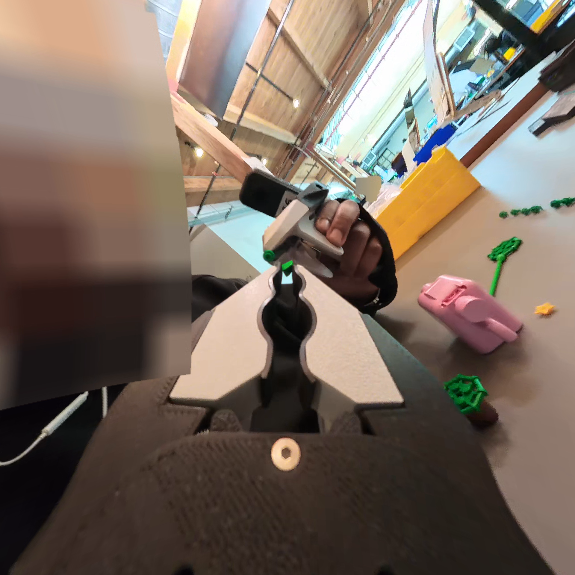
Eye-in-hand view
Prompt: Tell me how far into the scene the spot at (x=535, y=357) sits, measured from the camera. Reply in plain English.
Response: Along the camera's viewing axis, the spot at (x=535, y=357) is 5.7 in out.

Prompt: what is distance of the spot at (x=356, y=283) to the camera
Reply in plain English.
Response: Looking through the camera, the spot at (x=356, y=283) is about 10.6 in away.

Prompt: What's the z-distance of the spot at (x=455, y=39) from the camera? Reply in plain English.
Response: The spot at (x=455, y=39) appears at a camera distance of 169.1 in.

